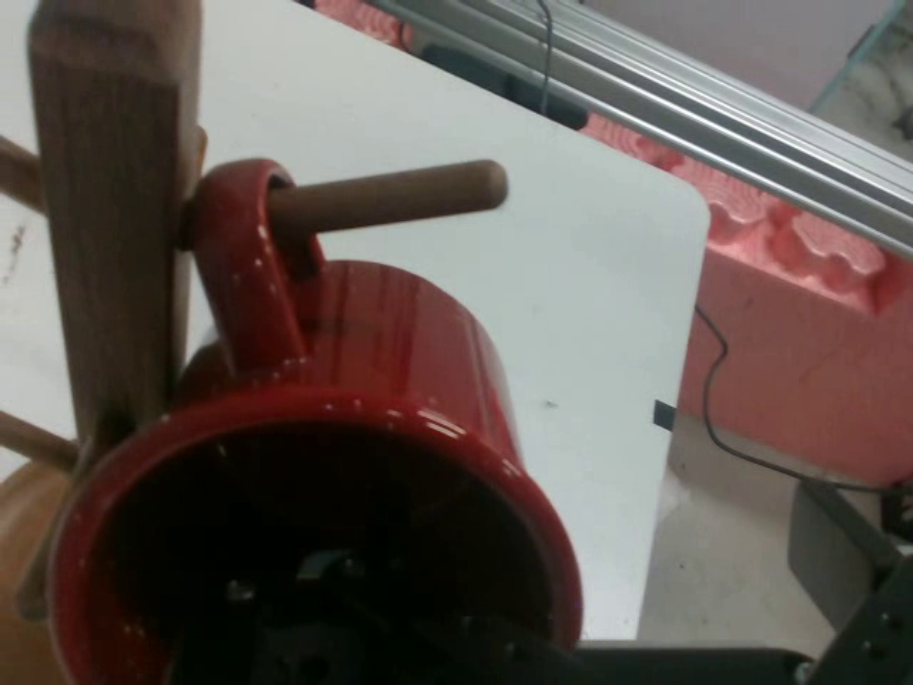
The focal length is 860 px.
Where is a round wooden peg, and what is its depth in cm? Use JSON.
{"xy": [384, 197], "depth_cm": 15.4}
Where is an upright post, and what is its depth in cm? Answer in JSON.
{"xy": [106, 214], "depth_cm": 15.1}
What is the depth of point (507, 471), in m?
0.153
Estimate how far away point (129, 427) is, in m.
0.208
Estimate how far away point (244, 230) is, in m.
0.152
